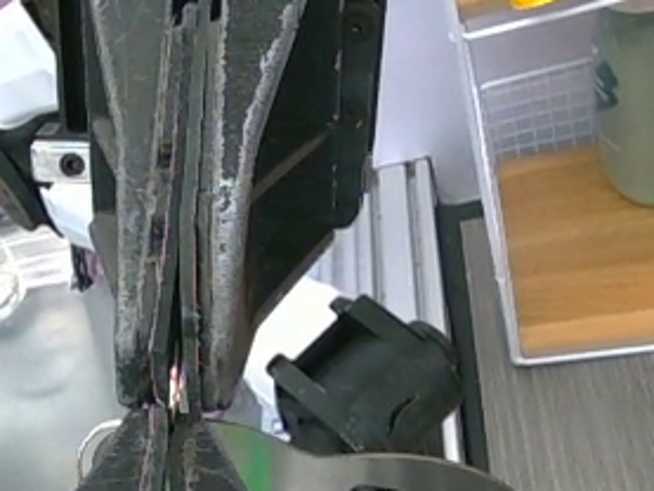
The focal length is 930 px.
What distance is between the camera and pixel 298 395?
446 millimetres

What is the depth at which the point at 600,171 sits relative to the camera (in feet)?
2.269

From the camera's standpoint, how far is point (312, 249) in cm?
20.2

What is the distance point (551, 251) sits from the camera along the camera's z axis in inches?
25.54

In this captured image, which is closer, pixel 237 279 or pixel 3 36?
pixel 237 279

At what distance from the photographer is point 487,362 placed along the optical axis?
611 millimetres

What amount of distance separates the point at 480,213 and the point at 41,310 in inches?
14.44

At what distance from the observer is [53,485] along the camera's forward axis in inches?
24.52

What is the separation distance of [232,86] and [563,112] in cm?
58.2

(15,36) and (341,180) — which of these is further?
(15,36)

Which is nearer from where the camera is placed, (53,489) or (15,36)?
(15,36)

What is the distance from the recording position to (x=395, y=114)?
0.754 meters

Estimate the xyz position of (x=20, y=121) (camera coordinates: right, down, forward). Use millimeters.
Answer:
(-171, -70, 505)

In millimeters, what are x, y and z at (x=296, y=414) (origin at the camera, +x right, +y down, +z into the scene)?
(-15, 83, 453)

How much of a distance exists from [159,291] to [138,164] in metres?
0.022

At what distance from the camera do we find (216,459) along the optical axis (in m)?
0.118

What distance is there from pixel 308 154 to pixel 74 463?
1.656 feet

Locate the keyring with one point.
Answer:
(95, 444)
